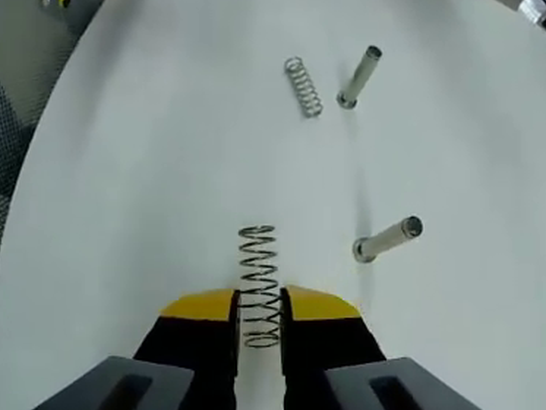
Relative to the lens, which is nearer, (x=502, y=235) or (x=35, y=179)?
(x=35, y=179)

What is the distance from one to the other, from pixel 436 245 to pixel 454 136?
0.112 m

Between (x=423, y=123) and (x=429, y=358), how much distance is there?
0.194 m

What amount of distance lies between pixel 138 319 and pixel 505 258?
0.287m

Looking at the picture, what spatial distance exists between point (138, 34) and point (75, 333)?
24.5 centimetres

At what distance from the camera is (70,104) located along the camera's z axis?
0.631 ft

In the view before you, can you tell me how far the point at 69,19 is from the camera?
20.9 centimetres

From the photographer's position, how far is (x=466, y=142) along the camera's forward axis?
0.830 feet

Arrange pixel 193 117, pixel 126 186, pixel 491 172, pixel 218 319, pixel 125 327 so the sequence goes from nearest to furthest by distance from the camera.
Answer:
1. pixel 218 319
2. pixel 125 327
3. pixel 126 186
4. pixel 193 117
5. pixel 491 172

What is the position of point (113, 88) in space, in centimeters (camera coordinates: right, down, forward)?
(-12.3, -8.6, 20.4)

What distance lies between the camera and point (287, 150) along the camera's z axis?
0.213 meters

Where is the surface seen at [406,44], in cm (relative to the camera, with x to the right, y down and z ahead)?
(15.3, -17.1, 28.9)

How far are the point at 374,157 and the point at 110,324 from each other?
0.693 feet

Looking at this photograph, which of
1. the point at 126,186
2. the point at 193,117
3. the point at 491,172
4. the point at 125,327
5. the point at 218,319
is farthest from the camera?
the point at 491,172

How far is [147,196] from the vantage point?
0.600 feet

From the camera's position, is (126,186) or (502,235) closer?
(126,186)

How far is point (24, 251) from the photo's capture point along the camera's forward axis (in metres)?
0.152

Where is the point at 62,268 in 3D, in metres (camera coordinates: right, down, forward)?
(-0.126, 0.045, 0.156)

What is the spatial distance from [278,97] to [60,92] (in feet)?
0.584

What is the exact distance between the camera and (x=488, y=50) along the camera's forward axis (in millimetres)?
338

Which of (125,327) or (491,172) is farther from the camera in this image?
(491,172)

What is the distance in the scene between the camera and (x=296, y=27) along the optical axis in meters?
0.263

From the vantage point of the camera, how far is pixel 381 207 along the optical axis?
0.211m
